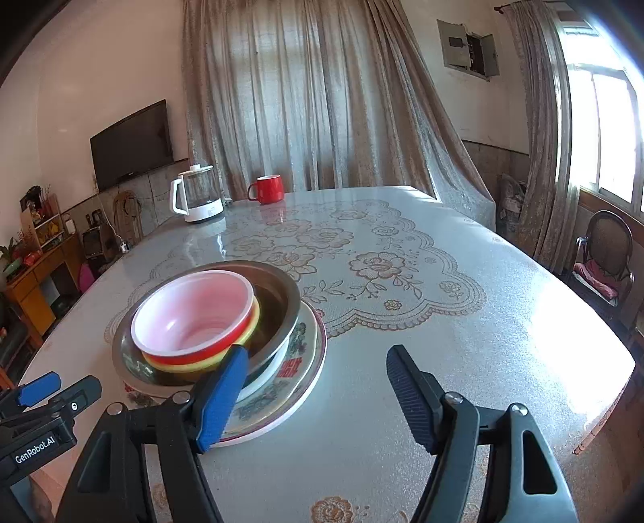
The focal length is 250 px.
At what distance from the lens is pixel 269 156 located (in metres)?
1.72

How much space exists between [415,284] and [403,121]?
1714mm

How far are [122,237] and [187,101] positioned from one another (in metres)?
1.42

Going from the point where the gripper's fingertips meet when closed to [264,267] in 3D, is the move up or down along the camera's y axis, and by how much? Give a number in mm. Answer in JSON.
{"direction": "up", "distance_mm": 50}

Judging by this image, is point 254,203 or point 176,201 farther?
point 254,203

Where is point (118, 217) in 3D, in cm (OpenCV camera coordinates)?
(-193.1, -61.9, 179.1)

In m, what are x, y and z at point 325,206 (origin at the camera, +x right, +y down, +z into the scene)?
(0.025, -0.210, 0.676)

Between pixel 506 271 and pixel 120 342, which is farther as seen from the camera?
pixel 506 271

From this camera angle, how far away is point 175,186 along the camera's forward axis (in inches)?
23.79

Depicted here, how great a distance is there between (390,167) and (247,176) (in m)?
1.11

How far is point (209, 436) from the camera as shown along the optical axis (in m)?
0.07

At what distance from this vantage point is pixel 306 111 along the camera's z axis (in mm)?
1543

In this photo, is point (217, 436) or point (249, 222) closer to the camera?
point (217, 436)

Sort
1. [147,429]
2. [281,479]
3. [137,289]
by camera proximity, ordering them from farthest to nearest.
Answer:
[137,289] → [281,479] → [147,429]

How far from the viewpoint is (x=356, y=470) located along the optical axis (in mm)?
134

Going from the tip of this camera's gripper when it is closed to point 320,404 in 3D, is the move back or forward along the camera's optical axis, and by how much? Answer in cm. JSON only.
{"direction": "forward", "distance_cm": 5.6}

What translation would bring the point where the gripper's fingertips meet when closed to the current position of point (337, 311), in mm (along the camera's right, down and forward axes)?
(24, 0, 158)

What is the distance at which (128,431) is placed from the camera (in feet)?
0.17

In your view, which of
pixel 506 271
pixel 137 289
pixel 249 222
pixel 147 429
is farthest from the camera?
pixel 249 222

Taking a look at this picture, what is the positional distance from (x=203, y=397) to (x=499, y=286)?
385 millimetres

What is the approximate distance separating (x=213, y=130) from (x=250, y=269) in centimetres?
191.2

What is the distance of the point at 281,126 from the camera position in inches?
62.80

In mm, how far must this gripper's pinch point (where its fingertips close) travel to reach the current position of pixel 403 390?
54

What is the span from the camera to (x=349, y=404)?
0.18m

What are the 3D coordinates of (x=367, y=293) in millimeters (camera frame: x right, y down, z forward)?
(65, 16, 315)

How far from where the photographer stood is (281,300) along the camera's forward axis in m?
0.21

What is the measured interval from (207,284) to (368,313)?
0.18m
